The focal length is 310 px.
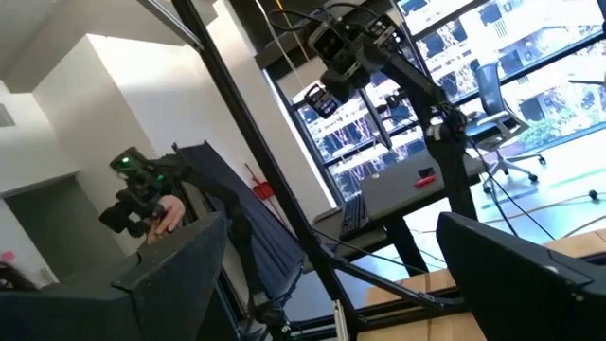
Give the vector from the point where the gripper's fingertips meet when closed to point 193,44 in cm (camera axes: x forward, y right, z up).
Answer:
(59.5, -27.8, 31.4)

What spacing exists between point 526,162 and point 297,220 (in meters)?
3.521

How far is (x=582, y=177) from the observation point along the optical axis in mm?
2584

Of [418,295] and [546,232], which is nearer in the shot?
[418,295]

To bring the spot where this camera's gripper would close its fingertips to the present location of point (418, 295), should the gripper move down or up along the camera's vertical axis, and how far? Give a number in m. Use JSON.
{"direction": "down", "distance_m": 0.280}

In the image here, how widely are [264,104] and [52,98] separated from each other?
90.20 inches

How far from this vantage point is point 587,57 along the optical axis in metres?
3.102

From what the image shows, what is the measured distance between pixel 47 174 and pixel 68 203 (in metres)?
0.408

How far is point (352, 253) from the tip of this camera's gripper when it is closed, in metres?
1.117

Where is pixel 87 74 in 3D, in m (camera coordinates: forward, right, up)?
(3.085, -2.255, 0.993)

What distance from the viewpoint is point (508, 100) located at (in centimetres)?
343.5

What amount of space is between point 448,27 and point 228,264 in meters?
3.572

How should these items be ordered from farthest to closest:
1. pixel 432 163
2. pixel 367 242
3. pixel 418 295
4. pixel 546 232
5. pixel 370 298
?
pixel 546 232
pixel 432 163
pixel 367 242
pixel 370 298
pixel 418 295

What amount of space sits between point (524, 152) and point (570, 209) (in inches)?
52.06

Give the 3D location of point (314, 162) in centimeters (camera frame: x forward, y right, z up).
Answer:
(415.3, 7.5, 13.0)

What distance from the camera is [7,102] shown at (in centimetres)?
308.0

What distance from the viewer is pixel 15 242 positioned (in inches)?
109.52

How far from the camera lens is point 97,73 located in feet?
10.024

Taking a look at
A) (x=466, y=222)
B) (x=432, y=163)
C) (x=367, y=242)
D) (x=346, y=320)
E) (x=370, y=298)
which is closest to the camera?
(x=466, y=222)

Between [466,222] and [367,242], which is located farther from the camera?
[367,242]

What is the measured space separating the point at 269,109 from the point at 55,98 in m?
2.316

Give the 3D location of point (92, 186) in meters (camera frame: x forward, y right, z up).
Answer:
(3.388, -2.419, -0.156)

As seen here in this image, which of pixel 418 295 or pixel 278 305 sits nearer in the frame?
pixel 418 295

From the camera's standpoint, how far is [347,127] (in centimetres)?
392.1

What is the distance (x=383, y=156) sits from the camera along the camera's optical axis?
386.1 cm

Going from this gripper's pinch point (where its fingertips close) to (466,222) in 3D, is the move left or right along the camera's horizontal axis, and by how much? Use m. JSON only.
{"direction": "right", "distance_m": 0.038}

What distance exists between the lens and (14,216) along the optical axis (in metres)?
2.894
